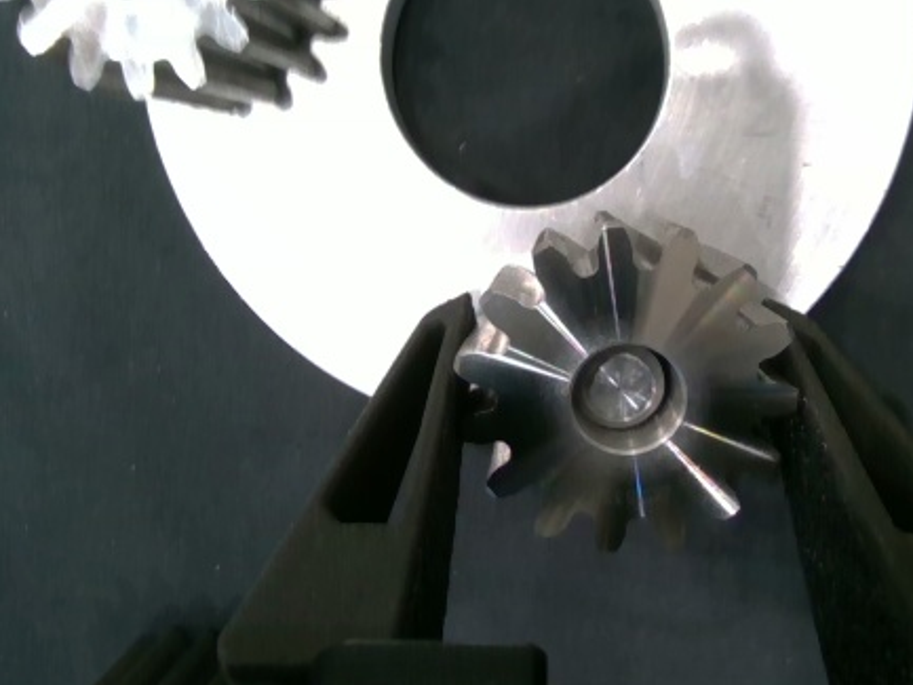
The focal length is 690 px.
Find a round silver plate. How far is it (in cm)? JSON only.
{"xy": [348, 239], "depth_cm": 13.1}
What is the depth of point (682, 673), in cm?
15.9
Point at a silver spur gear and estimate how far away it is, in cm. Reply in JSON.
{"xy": [620, 344], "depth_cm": 9.7}
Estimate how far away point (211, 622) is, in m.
0.156
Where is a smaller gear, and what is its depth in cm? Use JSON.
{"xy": [222, 20], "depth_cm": 10.3}
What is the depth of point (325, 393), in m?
0.143
